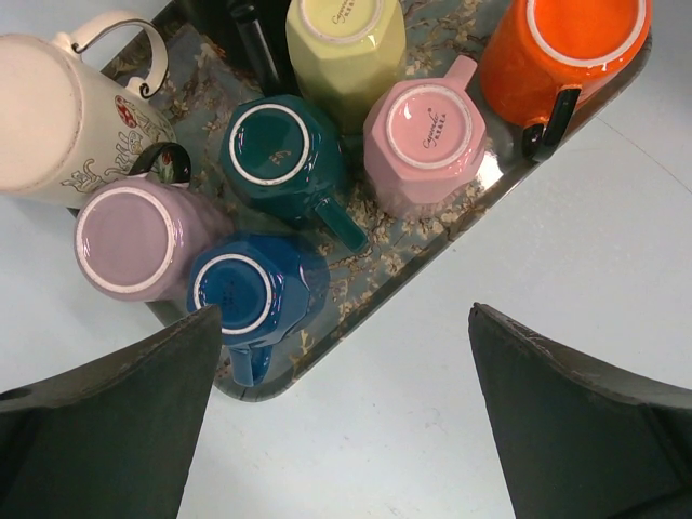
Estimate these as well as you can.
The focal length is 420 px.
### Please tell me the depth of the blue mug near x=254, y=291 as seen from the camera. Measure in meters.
Approx. 0.243 meters.

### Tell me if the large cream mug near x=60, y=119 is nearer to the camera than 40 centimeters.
Yes.

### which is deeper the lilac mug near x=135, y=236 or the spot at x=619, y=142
The spot at x=619, y=142.

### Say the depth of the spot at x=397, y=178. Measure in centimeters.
Approx. 24.3 centimeters.

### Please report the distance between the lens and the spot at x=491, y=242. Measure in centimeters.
Approx. 34.5 centimeters.

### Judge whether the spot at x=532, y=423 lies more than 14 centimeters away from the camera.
No.

